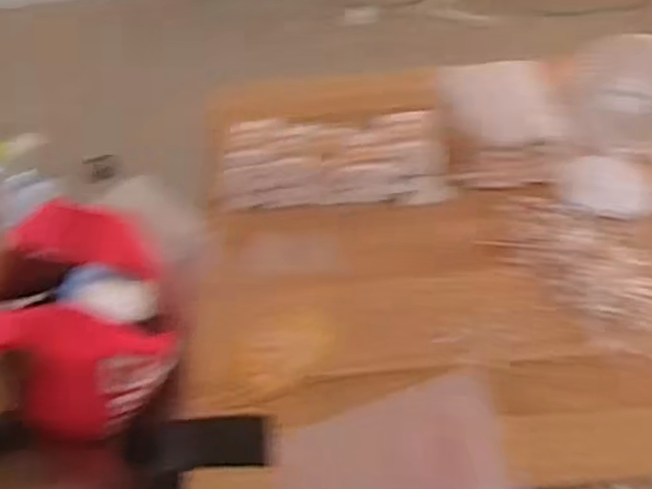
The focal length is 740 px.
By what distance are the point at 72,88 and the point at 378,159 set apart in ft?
1.991

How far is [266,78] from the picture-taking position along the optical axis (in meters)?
1.560

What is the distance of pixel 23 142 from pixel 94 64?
7.72 inches

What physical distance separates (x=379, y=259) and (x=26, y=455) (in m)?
0.755

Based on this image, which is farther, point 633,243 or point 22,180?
point 22,180

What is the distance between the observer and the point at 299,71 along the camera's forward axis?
1.640 m

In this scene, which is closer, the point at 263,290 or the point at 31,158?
the point at 263,290

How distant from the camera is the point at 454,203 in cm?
100.2

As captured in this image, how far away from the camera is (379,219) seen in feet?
3.257

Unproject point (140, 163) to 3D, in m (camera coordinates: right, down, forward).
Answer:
(-0.355, -0.154, 1.403)

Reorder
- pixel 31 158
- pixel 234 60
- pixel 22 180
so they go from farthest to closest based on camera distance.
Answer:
1. pixel 234 60
2. pixel 31 158
3. pixel 22 180

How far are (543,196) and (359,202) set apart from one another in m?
0.242

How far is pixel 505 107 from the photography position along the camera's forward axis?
999 millimetres

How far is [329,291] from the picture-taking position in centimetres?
95.1

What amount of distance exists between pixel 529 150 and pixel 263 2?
2.579 ft

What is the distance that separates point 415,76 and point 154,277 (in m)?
0.956

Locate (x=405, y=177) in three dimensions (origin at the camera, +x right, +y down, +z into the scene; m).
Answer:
(0.108, -0.092, 1.023)

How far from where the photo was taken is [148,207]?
114.6 cm

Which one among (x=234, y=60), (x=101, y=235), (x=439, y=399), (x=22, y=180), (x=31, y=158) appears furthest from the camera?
(x=234, y=60)

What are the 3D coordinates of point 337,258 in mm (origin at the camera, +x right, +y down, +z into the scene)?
(15, 18, 969)

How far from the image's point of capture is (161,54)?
142.0 cm

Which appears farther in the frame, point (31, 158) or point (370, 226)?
point (31, 158)

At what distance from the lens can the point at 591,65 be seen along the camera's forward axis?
953 mm
